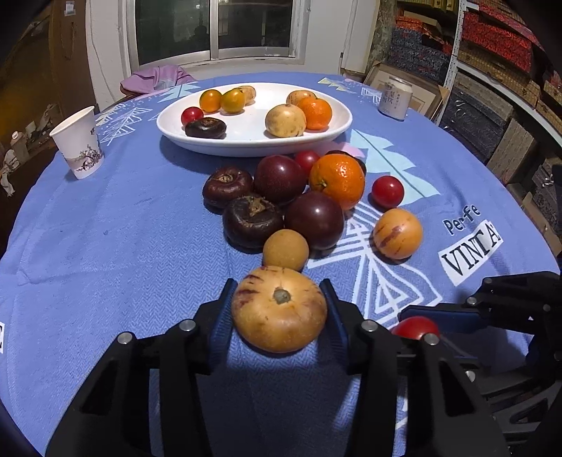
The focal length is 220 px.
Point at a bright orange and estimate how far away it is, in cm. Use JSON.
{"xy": [336, 175], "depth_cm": 14.7}
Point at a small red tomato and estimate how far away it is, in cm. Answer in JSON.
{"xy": [387, 192], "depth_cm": 16.7}
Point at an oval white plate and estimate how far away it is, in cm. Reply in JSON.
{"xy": [235, 145], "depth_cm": 16.9}
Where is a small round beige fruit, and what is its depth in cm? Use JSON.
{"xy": [285, 121], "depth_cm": 20.9}
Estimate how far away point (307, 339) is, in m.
0.088
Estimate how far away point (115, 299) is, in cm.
11.1
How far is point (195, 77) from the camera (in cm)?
101.2
